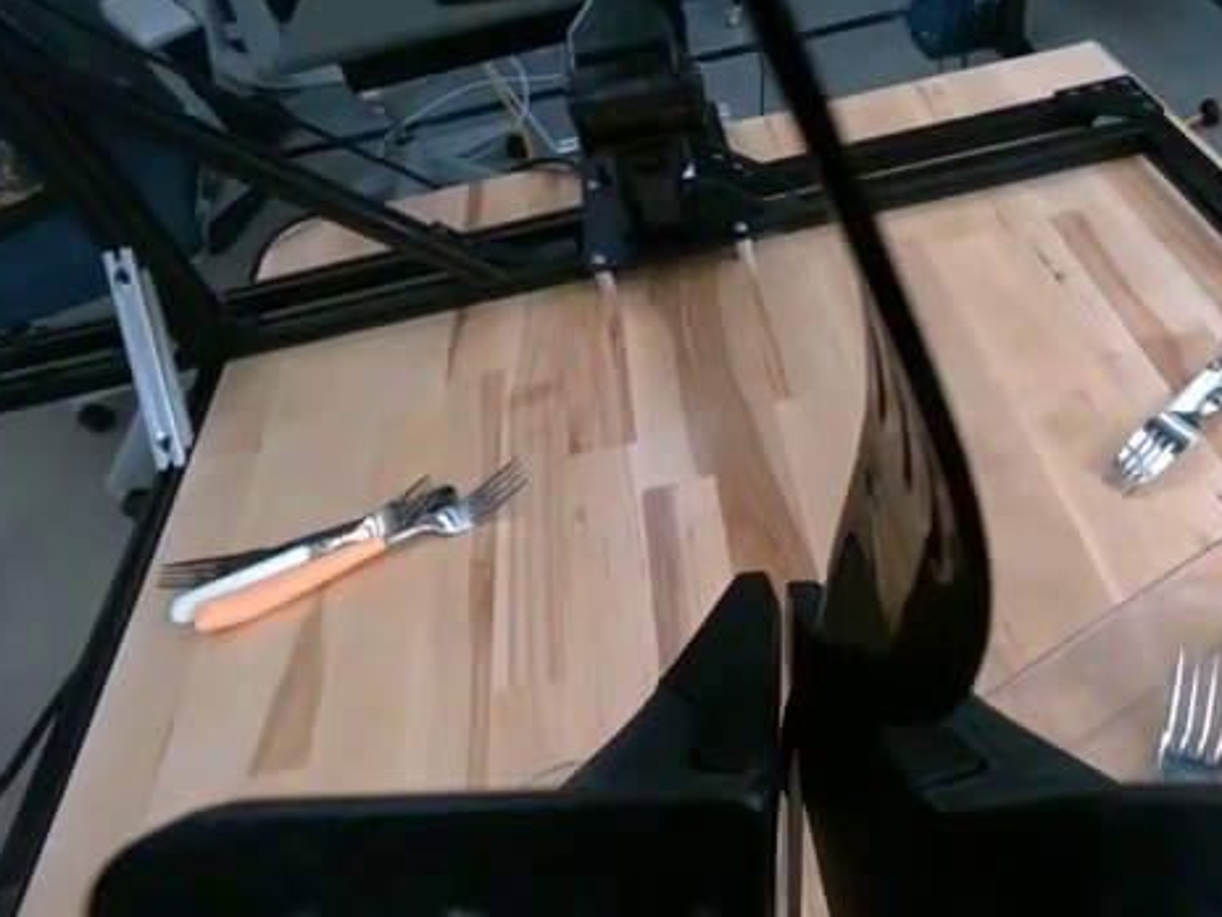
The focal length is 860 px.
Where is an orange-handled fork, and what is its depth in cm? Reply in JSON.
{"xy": [240, 607], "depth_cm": 48.6}
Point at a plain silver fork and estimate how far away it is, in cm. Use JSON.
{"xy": [1207, 675], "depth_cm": 37.5}
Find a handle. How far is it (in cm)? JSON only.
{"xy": [288, 557], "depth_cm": 49.9}
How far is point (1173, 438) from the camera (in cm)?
45.1
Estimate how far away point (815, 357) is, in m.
0.553
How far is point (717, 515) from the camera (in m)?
0.482
